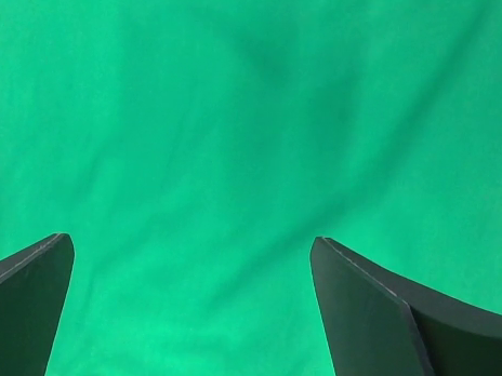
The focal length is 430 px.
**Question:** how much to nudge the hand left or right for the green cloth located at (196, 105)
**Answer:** right: 0.2 centimetres

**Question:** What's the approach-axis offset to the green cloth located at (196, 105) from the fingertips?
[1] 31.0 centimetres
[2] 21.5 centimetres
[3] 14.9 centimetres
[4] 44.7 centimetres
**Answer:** [3]

